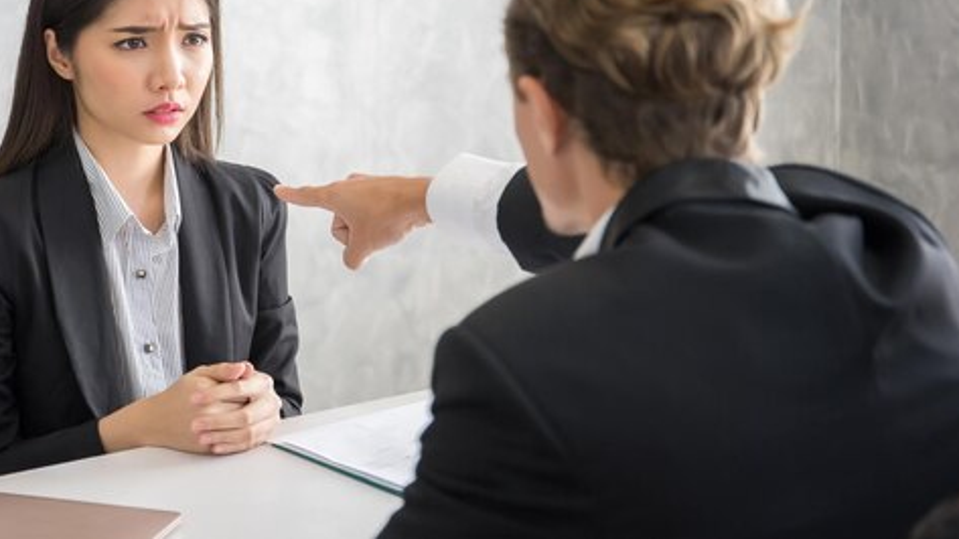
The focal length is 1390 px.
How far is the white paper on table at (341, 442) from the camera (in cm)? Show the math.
Edges: (271, 444), (429, 406)
Actual size ≈ 20.4 cm
Size in pixels = √((429 - 271)² + (444 - 406)²) = 163 px
Distance = focal length × actual size / size in pixels = 1390 × 20.4 / 163 = 174.0 cm
